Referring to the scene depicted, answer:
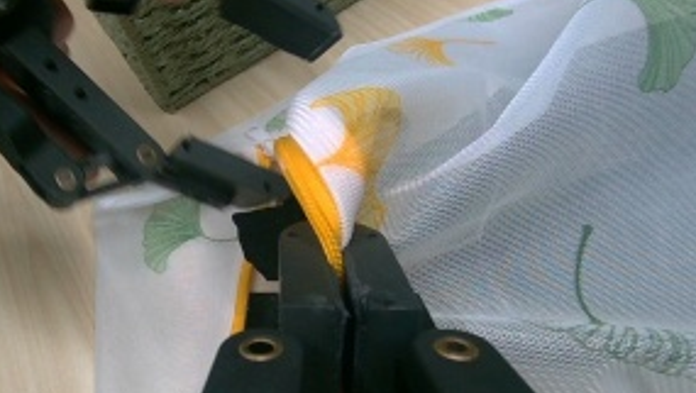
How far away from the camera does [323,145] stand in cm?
12.5

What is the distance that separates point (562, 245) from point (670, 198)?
0.160 ft

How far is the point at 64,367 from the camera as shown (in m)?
0.226

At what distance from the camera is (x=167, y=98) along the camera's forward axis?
0.296 meters

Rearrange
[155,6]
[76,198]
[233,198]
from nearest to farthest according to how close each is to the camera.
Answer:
[76,198] < [233,198] < [155,6]

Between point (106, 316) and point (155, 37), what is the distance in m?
0.141

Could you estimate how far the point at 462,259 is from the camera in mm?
205

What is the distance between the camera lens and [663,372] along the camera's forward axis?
204 mm

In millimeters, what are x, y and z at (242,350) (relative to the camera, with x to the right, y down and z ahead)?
(-14, 21, 70)

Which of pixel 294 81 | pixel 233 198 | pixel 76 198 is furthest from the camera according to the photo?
pixel 294 81

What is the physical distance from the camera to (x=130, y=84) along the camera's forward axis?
1.059 ft

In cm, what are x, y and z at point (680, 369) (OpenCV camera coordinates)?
(11.9, 6.3, 20.4)

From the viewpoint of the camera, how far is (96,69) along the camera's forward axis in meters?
0.333

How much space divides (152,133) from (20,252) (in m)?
0.098

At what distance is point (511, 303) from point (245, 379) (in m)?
0.167

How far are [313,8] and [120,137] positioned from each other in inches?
3.23

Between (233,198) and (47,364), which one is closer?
(233,198)

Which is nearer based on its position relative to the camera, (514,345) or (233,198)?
(233,198)

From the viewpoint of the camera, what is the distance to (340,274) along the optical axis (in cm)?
9.4

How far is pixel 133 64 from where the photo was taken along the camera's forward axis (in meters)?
0.297

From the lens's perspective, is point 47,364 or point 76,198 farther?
point 47,364

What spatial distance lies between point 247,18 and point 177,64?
4.55 inches

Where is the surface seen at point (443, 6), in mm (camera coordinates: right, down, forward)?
(56, -114, 338)
